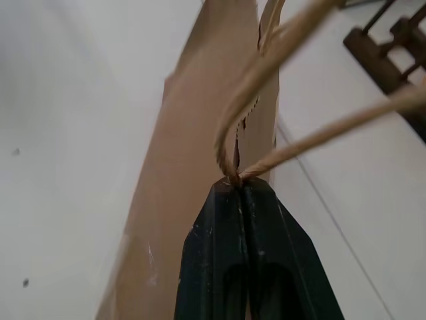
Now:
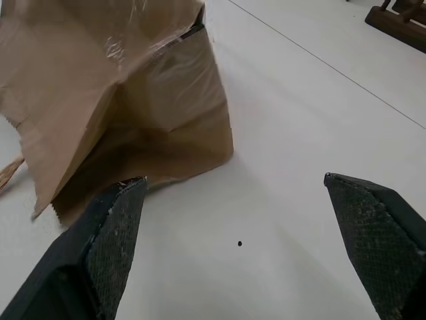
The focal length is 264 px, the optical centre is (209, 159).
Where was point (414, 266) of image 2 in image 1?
on the gripper
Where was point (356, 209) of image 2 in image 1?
on the gripper
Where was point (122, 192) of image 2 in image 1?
on the gripper
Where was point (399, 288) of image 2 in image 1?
on the gripper
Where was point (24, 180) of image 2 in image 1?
out of view
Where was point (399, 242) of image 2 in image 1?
on the gripper
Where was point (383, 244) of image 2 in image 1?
on the gripper
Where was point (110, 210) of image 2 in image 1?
on the gripper
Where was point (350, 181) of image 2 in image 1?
on the gripper
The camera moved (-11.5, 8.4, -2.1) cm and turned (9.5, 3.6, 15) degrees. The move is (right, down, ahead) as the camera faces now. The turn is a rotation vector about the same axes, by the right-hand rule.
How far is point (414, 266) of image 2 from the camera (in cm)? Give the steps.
Same point in image 1: it moves with the camera, so can't triangulate
Depth by eye ~ 5.9 cm
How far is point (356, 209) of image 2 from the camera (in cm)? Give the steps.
Same point in image 1: it moves with the camera, so can't triangulate
Depth by eye ~ 8.2 cm
